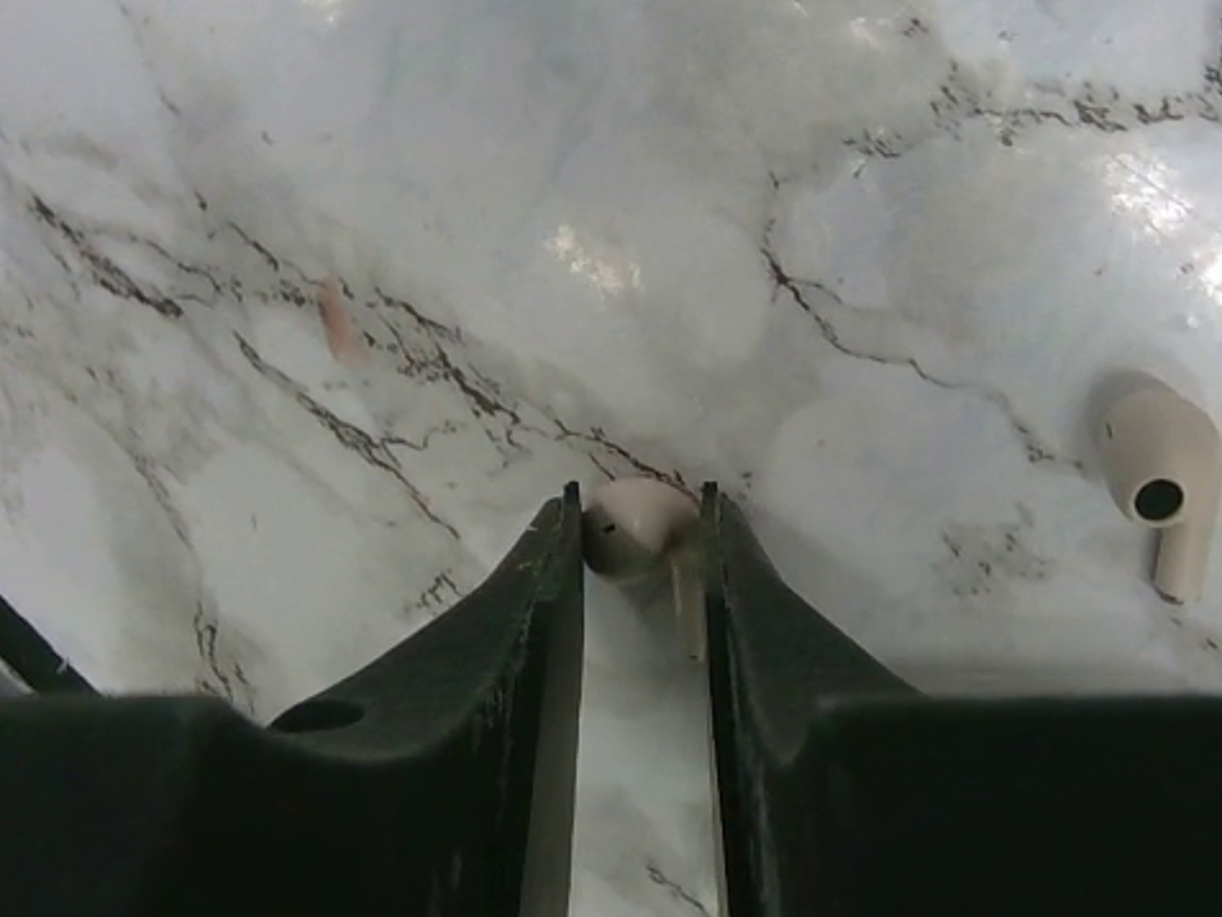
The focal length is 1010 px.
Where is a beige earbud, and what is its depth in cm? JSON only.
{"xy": [1156, 439], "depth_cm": 12.8}
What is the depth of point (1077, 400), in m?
0.14
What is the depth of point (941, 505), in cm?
14.7
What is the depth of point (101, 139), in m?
0.16
